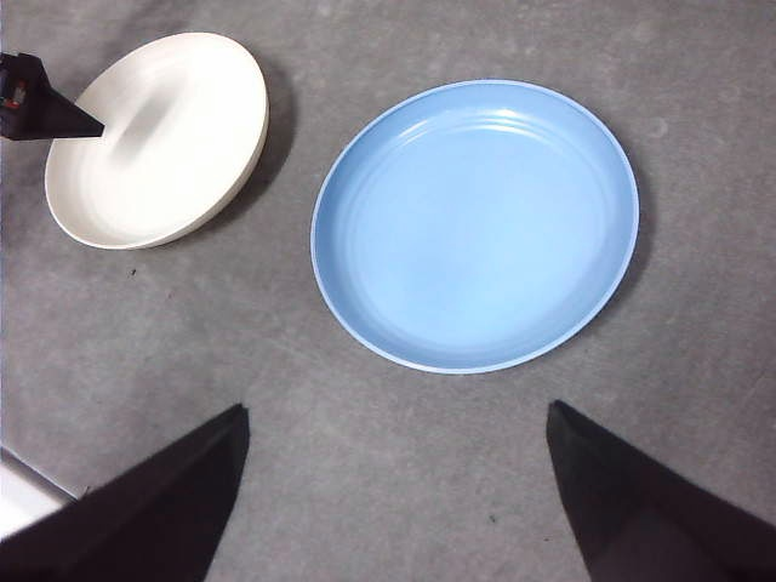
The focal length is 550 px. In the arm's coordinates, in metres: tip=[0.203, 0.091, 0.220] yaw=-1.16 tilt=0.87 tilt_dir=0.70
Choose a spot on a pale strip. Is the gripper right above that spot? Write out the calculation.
Pale strip: at (18, 491)
Spot straight below the gripper: (512, 499)
Error right in the picture ~ -0.334 m
Error up in the picture ~ 0.007 m
Picture right, in the arm's axes = (cos(yaw), sin(yaw)) = (cos(-1.16), sin(-1.16)) = (0.399, -0.917)
Picture up, in the arm's axes = (-sin(yaw), cos(yaw)) = (0.917, 0.399)
Move = error right * picture right + error up * picture up = -0.334 * (0.399, -0.917) + 0.007 * (0.917, 0.399) = (-0.127, 0.309) m
Target = tip + move = (0.203, 0.091) + (-0.127, 0.309) = (0.076, 0.400) m
Length of the move = sqrt((-0.127)**2 + 0.309**2) = 0.334 m
Lined up (within 0.02 m)? 0.334 >= 0.02, so no
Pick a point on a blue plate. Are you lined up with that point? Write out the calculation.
Blue plate: at (475, 223)
Spot straight below the gripper: (512, 499)
Error right in the picture ~ -0.009 m
Error up in the picture ~ 0.167 m
Picture right, in the arm's axes = (cos(yaw), sin(yaw)) = (cos(-1.16), sin(-1.16)) = (0.399, -0.917)
Picture up, in the arm's axes = (-sin(yaw), cos(yaw)) = (0.917, 0.399)
Move = error right * picture right + error up * picture up = -0.009 * (0.399, -0.917) + 0.167 * (0.917, 0.399) = (0.150, 0.075) m
Target = tip + move = (0.203, 0.091) + (0.150, 0.075) = (0.353, 0.166) m
Length of the move = sqrt(0.150**2 + 0.075**2) = 0.168 m
Lined up (within 0.02 m)? 0.168 >= 0.02, so no
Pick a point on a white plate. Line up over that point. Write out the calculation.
White plate: at (158, 132)
Spot straight below the gripper: (512, 499)
Error right in the picture ~ -0.267 m
Error up in the picture ~ 0.290 m
Picture right, in the arm's axes = (cos(yaw), sin(yaw)) = (cos(-1.16), sin(-1.16)) = (0.399, -0.917)
Picture up, in the arm's axes = (-sin(yaw), cos(yaw)) = (0.917, 0.399)
Move = error right * picture right + error up * picture up = -0.267 * (0.399, -0.917) + 0.290 * (0.917, 0.399) = (0.159, 0.361) m
Target = tip + move = (0.203, 0.091) + (0.159, 0.361) = (0.362, 0.452) m
Length of the move = sqrt(0.159**2 + 0.361**2) = 0.394 m
Lined up before the move (within 0.02 m)? 0.394 >= 0.02, so no
